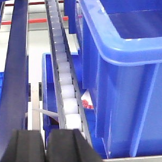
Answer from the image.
Measured in 3D, the distance from the spot at (150, 96) to the white roller lane at (63, 84) is 8.7 in.
Given the white roller lane at (63, 84) and the spot at (7, 109), the farther one from the lens is the white roller lane at (63, 84).
Of the spot at (125, 36) and the spot at (18, 108), the lower depth value goes to the spot at (18, 108).
Looking through the camera, the spot at (13, 5) is about 27.7 in away.
The segment joining the spot at (13, 5) and the spot at (125, 36) has a length of 12.4 in.
In the real scene, the spot at (18, 31) and the spot at (106, 121) are separated by 13.5 in, point to point.
